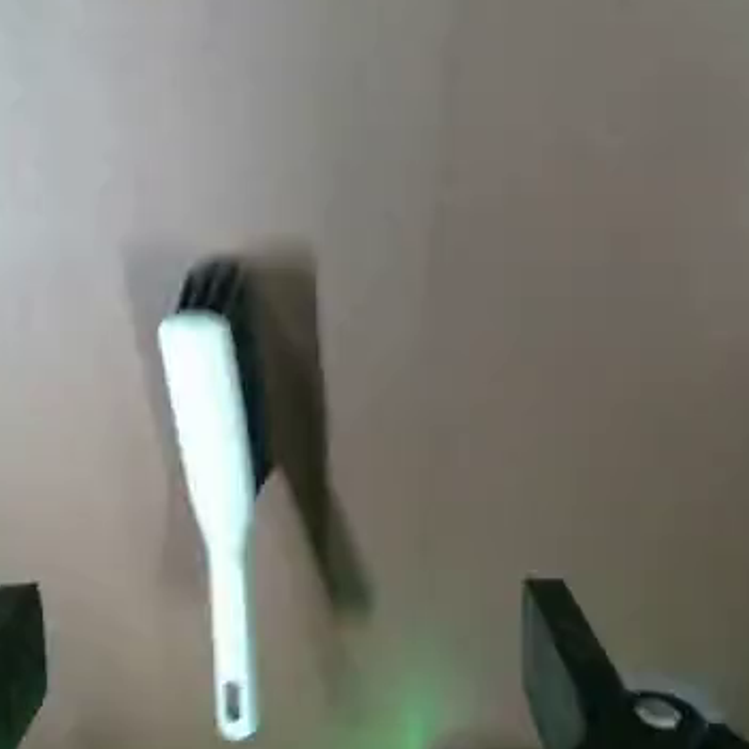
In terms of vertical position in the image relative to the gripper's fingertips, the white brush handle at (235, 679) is further down.
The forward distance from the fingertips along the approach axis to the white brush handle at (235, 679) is 31.4 centimetres.
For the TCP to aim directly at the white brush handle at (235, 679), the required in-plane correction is 5.2 centimetres left and 21.0 centimetres down.
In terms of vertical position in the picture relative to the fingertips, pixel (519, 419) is further up.
